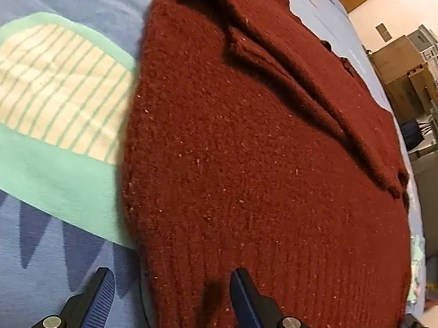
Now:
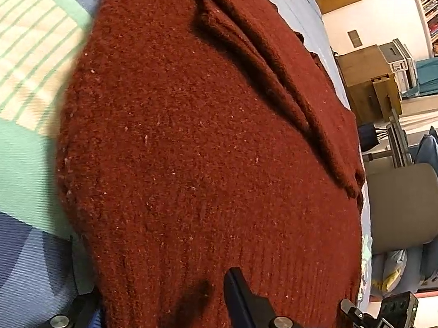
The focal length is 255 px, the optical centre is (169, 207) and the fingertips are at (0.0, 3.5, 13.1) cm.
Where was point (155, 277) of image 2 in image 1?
[213, 279]
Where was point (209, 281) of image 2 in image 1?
[259, 282]
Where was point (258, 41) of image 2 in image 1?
[286, 61]
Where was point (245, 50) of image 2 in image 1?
[274, 72]
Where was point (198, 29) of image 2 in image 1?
[230, 59]
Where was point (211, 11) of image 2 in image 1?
[238, 41]
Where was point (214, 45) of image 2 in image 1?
[246, 72]
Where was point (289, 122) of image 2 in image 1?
[325, 132]
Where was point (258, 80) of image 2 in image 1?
[290, 97]
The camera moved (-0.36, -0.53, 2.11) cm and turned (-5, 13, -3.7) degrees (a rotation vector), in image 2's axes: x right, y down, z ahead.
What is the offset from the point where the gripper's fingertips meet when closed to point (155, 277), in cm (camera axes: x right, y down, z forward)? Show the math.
Same point in image 1: (213, 279)
Lens distortion: small
Without the rotation = (213, 279) rotated by (5, -13, 3.7) degrees = (151, 256)
Disparity in y = 256 − 277 = -21 px
Pixels from centre = 256 − 207 = 49 px
Depth = (focal length × move down − pixels from centre × move ahead) / disparity = (255 × (-0.53) − 49 × 2.11) / (-21) = (-135.15 − 103.39) / (-21) = -238.54 / (-21) = 11.4 cm
Right of the camera = (x − centre x) × depth / focal length = (155 − 169) × 11.4 / 255 = -0.6 cm
Down from the camera = (y − centre y) × depth / focal length = (277 − 207) × 11.4 / 255 = 3.1 cm
Offset = (right, down, depth) − fingertips = (-0.6, 3.1, 11.4) − (0.0, 3.5, 13.1) = (-0.6, -0.4, -1.7) cm
Between the fingers? yes
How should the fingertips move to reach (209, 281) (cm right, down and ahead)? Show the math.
Same point in image 1: (259, 282)
Lens distortion: too large to triangulate
Estimated depth ≈ 13.3 cm
Right of the camera = (x − centre x) × depth / focal length = (209 − 169) × 13.3 / 255 = 2.1 cm
Down from the camera = (y − centre y) × depth / focal length = (281 − 207) × 13.3 / 255 = 3.9 cm
Offset = (right, down, depth) − fingertips = (2.1, 3.9, 13.3) − (0.0, 3.5, 13.1) = (2.1, 0.4, 0.2) cm
Between the fingers? maybe
